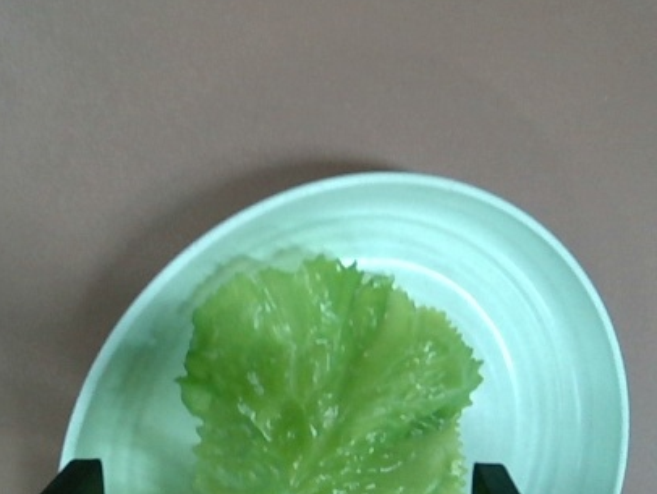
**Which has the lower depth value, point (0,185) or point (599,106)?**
point (0,185)

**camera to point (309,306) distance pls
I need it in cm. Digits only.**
19.5

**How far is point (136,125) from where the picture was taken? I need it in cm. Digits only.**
19.2

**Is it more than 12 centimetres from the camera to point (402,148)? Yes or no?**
Yes

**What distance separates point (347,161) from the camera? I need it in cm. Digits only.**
21.5

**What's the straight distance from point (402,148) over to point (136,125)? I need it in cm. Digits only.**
8.9

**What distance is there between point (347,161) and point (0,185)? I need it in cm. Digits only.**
10.7

